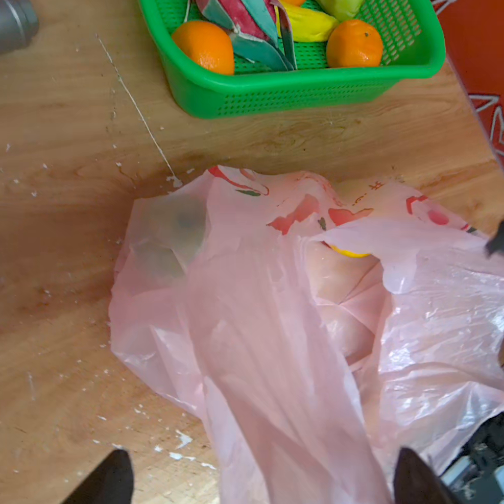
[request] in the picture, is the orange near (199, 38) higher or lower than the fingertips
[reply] higher
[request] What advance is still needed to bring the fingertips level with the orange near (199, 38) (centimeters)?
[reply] 33.6
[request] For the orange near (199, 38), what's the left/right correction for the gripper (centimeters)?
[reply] left by 5.7
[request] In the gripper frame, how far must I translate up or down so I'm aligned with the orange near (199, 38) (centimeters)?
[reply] up by 12.8
